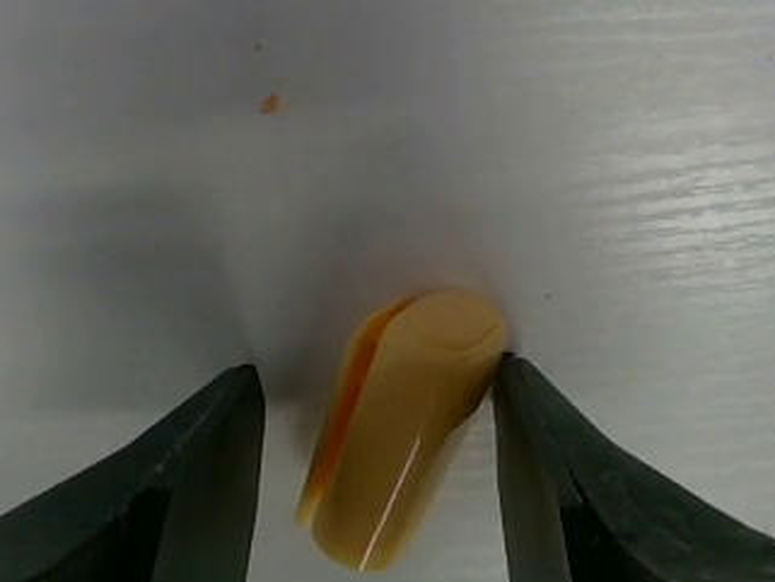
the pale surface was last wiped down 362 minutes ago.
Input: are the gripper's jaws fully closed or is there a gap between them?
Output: there's a gap between the jaws.
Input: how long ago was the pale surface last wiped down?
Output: it was last wiped down 362 minutes ago.
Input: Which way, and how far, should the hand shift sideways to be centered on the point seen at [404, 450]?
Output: 4 mm right, more or less.
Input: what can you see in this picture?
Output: a shiny yellowish-tan object, two dark gripper fingers, and a pale surface with a tiny orange speck on it.
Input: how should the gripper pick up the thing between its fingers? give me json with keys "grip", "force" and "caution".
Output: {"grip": "pinch it from both sides", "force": "gentle", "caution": "the surface is smooth and shiny, so it could slip"}
